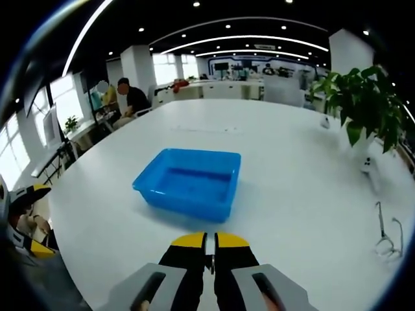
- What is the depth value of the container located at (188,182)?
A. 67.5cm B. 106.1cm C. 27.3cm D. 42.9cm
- C
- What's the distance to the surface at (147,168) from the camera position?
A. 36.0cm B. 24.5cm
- B
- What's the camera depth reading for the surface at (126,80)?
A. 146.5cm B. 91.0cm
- A
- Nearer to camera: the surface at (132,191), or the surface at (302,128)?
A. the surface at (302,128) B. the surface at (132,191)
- B
